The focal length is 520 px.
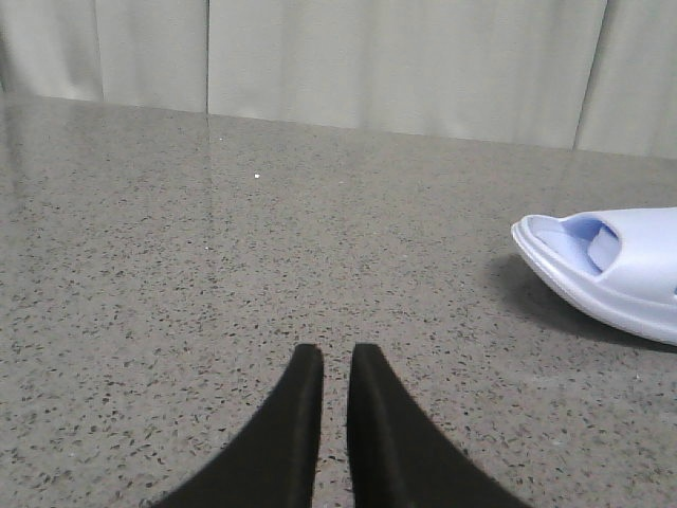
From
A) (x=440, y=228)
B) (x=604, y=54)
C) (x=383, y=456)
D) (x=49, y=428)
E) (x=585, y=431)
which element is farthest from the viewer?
(x=604, y=54)

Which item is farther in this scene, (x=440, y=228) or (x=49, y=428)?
(x=440, y=228)

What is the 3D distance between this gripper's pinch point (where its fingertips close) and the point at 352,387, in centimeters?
1.5

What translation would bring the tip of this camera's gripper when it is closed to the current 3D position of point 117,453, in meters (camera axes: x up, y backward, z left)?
(-0.044, -0.069, 0.077)

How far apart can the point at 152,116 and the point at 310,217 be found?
294 mm

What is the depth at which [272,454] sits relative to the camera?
7.2 cm

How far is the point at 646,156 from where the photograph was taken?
63.2 cm

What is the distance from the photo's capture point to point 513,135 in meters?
0.625

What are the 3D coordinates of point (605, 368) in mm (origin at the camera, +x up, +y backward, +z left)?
(-65, -254, -128)

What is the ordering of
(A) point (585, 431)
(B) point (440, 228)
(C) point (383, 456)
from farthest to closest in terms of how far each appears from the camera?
(B) point (440, 228)
(A) point (585, 431)
(C) point (383, 456)

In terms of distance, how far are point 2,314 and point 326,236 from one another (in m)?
0.188

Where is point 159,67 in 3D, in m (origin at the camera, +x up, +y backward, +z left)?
(0.186, -0.589, 0.202)

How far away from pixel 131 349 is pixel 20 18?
522 mm

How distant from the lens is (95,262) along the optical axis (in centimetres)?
29.7

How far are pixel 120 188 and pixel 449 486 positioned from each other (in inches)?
14.93

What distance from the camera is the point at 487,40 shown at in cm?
57.9

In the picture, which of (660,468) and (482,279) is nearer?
(660,468)

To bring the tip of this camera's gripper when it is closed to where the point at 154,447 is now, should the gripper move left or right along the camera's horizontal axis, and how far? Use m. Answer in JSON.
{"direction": "left", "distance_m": 0.066}

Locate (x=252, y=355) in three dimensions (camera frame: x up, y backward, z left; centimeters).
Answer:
(-5.6, -23.9, 4.0)

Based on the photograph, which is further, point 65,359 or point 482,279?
point 482,279

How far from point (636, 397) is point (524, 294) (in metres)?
0.084

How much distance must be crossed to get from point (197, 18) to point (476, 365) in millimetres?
485

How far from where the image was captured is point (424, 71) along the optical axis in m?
0.596

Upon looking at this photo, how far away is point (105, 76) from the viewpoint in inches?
23.53

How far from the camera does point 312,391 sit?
0.295ft

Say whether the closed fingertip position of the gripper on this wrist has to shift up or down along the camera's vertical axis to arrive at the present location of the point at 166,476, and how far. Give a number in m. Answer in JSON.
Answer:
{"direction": "down", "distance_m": 0.050}

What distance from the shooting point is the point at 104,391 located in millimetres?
211
